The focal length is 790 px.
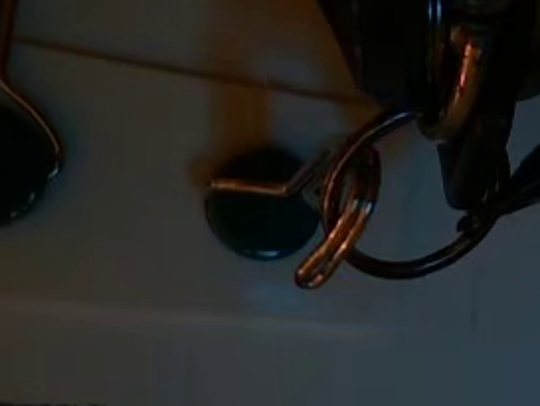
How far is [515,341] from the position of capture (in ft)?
0.570

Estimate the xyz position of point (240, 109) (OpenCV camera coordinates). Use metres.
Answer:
(-0.005, -0.017, 0.147)

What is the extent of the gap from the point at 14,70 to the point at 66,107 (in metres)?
0.010

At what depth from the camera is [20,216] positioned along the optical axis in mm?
144

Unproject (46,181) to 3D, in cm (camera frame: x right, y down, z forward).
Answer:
(-3.8, -0.4, 14.3)

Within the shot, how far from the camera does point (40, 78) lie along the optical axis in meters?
0.140

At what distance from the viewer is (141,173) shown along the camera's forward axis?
14.7 centimetres

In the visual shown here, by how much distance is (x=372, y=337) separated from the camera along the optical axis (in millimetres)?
165

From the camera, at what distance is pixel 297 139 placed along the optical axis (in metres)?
0.151

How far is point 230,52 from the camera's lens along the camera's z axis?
0.144 metres

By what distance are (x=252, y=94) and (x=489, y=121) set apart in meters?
0.064

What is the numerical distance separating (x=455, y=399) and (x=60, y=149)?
100mm

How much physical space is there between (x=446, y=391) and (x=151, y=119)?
0.288ft

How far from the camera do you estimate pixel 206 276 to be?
0.155 metres

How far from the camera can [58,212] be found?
5.76 inches

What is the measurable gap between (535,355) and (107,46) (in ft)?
0.376

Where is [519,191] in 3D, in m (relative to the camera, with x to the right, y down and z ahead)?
(0.035, -0.002, 0.106)
